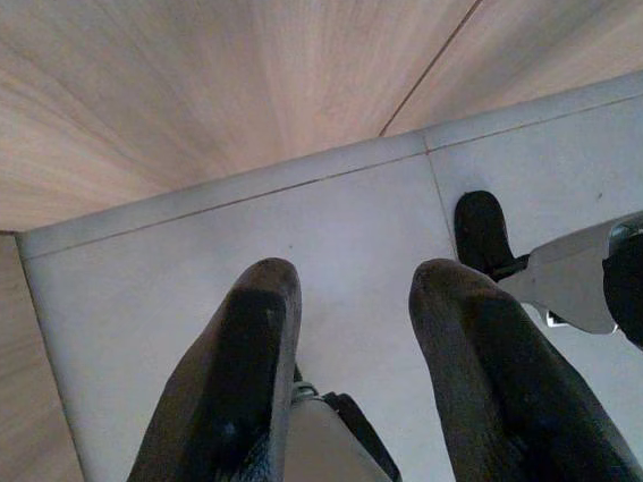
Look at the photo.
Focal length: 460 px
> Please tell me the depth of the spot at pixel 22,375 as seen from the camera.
approx. 53.4cm
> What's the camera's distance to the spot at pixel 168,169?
approx. 49.0cm
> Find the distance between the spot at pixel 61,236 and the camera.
approx. 60.6cm
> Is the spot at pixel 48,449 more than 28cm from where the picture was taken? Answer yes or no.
yes
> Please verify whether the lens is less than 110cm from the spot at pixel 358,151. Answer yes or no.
yes
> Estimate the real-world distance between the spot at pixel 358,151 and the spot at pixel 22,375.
approx. 50.0cm
